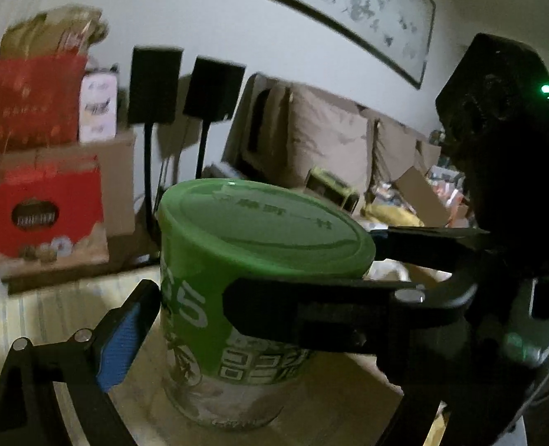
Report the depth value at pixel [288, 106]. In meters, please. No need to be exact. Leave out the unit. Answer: 0.94
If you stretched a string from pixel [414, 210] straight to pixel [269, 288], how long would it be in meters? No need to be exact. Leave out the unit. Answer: 1.29
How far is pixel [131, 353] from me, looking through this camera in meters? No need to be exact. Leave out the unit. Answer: 0.08
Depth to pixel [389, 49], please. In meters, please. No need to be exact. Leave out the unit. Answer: 1.34
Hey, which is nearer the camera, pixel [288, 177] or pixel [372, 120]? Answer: pixel [288, 177]
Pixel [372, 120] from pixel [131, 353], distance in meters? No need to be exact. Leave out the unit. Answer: 1.52
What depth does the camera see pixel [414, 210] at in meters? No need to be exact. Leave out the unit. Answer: 1.14
